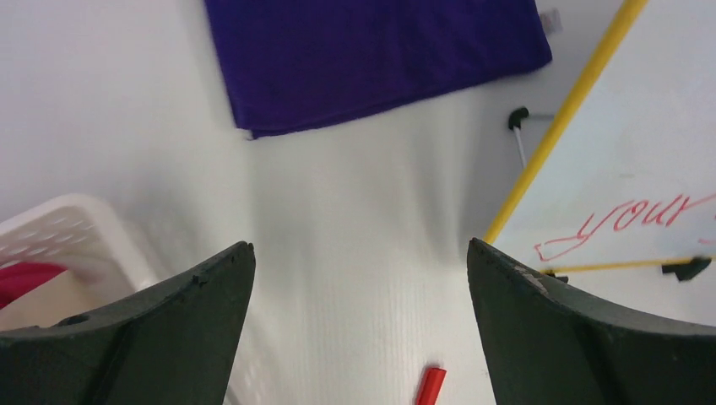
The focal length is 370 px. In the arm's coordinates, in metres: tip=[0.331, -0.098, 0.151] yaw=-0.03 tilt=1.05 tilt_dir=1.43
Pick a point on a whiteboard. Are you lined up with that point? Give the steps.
Whiteboard: at (615, 207)
Where the gripper would land if lowered straight down: (326, 256)
Error right in the image: about 0.185 m
Error up in the image: about 0.029 m
Image right, in the arm's axes = (cos(yaw), sin(yaw)) = (cos(-0.03), sin(-0.03)) = (1.000, -0.030)
Image up, in the arm's axes = (-sin(yaw), cos(yaw)) = (0.030, 1.000)
Move = error right * image right + error up * image up = 0.185 * (1.000, -0.030) + 0.029 * (0.030, 1.000) = (0.186, 0.023) m
Goal = tip + move = (0.331, -0.098) + (0.186, 0.023) = (0.517, -0.075) m
Length of the move = sqrt(0.186^2 + 0.023^2) = 0.187 m
Lined up (within 0.02 m)? 0.187 >= 0.02, so no
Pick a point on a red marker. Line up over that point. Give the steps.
Red marker: at (433, 375)
Where the gripper would land if lowered straight down: (326, 256)
Error right in the image: about 0.085 m
Error up in the image: about -0.094 m
Image right, in the arm's axes = (cos(yaw), sin(yaw)) = (cos(-0.03), sin(-0.03)) = (1.000, -0.030)
Image up, in the arm's axes = (-sin(yaw), cos(yaw)) = (0.030, 1.000)
Move = error right * image right + error up * image up = 0.085 * (1.000, -0.030) + (-0.094) * (0.030, 1.000) = (0.082, -0.097) m
Goal = tip + move = (0.331, -0.098) + (0.082, -0.097) = (0.413, -0.195) m
Length of the move = sqrt(0.082^2 + (-0.097)^2) = 0.127 m
Lined up to begin with (within 0.02 m)? 0.127 >= 0.02, so no
